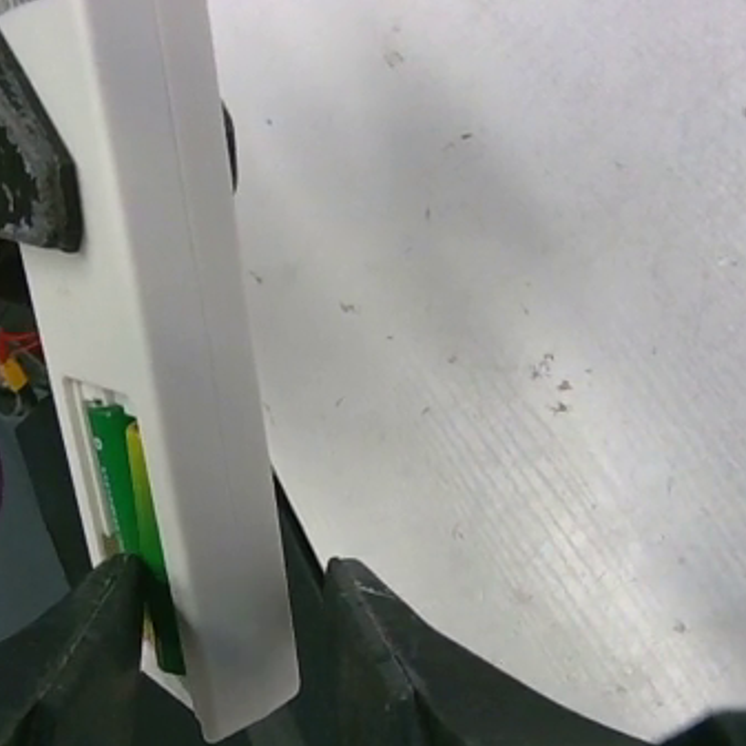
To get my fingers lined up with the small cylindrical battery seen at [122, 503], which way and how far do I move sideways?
left by 17 millimeters
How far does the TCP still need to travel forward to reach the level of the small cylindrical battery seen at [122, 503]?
5 millimeters
